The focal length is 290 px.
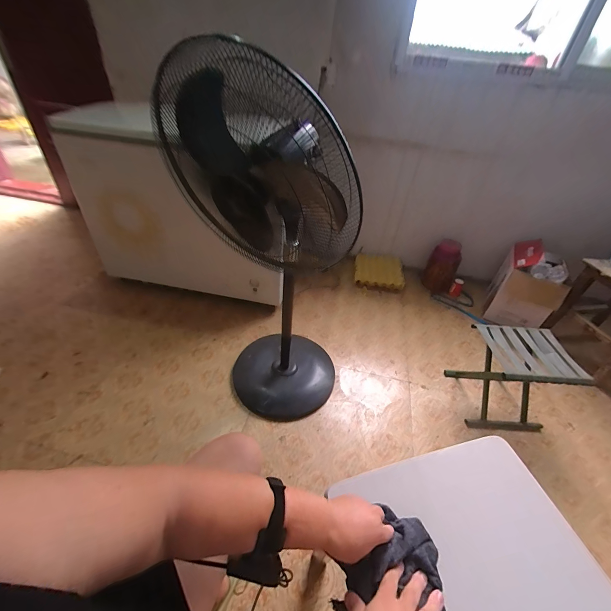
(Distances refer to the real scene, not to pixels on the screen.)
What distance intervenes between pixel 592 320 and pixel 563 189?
0.670 m

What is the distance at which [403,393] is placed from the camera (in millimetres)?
1192

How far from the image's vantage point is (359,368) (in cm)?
127.1

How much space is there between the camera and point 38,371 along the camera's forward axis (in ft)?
3.829

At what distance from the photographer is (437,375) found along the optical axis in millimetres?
1265

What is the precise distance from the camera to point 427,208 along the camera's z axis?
1698mm

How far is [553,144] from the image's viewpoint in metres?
1.395

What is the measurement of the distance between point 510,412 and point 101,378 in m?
1.600

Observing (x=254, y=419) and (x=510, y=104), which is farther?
(x=510, y=104)

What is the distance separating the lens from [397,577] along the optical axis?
1.414ft

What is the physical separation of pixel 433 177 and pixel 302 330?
1093 mm

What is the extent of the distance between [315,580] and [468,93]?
1901 millimetres

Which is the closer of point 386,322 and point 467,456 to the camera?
point 467,456

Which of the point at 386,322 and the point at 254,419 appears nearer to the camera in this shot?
the point at 254,419

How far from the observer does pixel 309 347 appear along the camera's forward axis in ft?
4.301

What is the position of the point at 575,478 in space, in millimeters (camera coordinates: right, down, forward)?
(867, 555, 949)

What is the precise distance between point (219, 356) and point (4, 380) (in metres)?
0.798

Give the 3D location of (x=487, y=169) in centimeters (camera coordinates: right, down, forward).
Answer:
(93.4, -69.9, 151.2)

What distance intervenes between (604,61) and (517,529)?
1.685 m

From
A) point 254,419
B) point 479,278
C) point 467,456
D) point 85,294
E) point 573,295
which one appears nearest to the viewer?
point 467,456

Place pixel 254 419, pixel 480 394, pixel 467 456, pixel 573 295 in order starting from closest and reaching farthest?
pixel 467 456, pixel 254 419, pixel 480 394, pixel 573 295

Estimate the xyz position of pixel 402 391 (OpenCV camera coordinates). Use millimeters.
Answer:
(395, 348, 1199)

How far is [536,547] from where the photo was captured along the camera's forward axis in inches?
20.31
